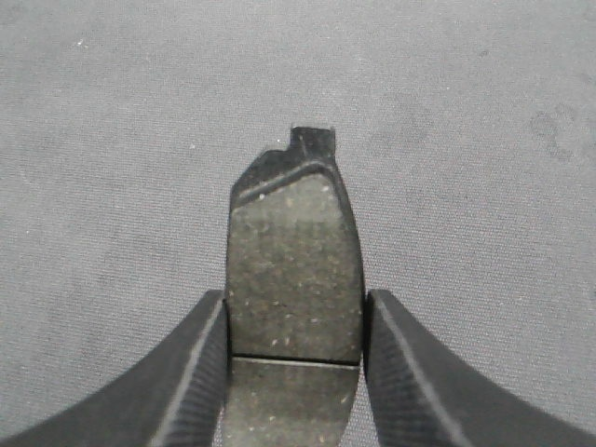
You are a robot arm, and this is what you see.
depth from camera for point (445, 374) 0.079 meters
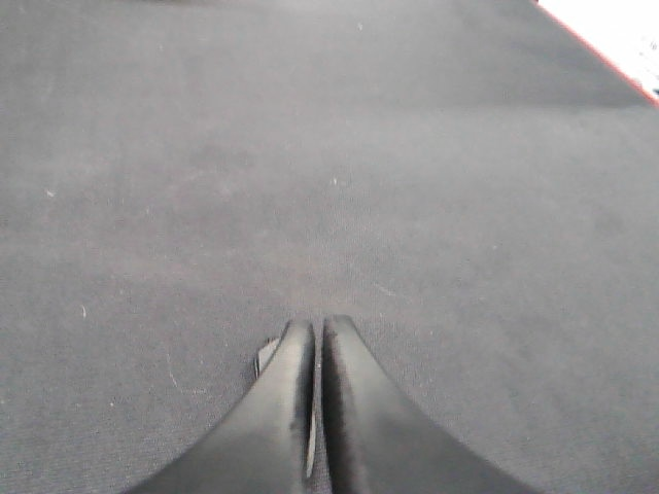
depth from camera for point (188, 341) 0.382 meters
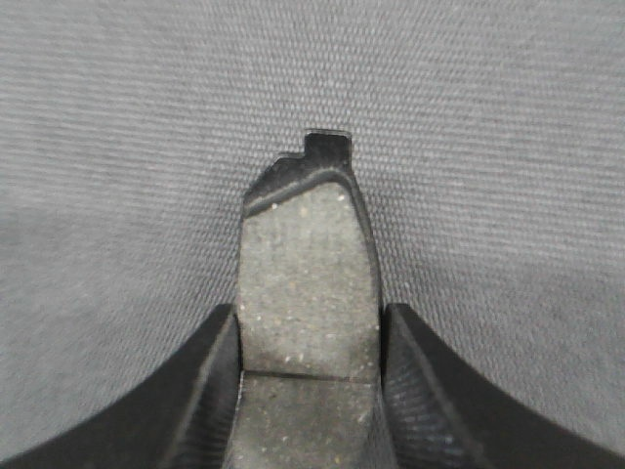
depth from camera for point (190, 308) 0.155 meters
